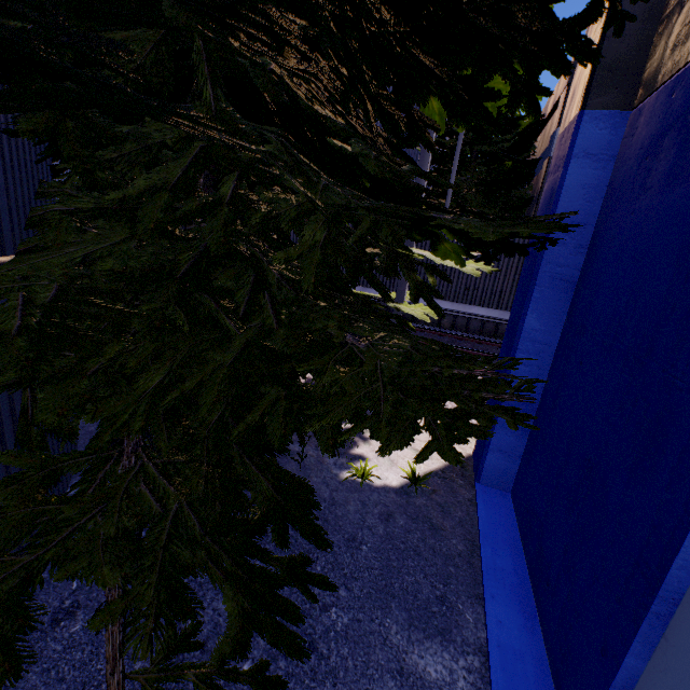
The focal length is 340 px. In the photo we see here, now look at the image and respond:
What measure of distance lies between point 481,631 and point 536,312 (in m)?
3.58

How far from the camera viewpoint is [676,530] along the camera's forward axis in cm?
192

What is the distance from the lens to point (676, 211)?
256 cm

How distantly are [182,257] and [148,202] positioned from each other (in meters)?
0.43

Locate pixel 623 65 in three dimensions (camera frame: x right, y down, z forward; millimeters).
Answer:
(2996, -3008, 3709)

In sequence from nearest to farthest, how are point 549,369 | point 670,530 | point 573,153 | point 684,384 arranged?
point 670,530 → point 684,384 → point 573,153 → point 549,369

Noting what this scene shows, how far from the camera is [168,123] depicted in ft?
7.06

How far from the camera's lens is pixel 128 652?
2719 mm

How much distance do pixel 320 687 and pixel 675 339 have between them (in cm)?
360

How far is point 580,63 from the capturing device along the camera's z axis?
2096 millimetres

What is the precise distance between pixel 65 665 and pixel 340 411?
10.0ft

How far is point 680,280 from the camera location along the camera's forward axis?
2.34 metres

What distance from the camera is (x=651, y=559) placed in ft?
6.77

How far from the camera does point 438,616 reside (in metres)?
3.31

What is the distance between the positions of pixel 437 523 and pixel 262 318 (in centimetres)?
355

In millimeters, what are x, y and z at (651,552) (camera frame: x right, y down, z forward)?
(1844, 1248, 2074)

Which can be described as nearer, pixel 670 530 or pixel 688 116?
pixel 670 530

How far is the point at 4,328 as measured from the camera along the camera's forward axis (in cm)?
150

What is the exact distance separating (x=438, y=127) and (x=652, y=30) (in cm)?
242

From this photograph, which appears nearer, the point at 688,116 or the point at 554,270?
the point at 688,116

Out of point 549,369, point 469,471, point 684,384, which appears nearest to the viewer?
point 684,384

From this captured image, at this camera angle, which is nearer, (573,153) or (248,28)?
(248,28)

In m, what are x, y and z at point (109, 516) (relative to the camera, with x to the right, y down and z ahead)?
(-1.12, 0.82, 1.64)
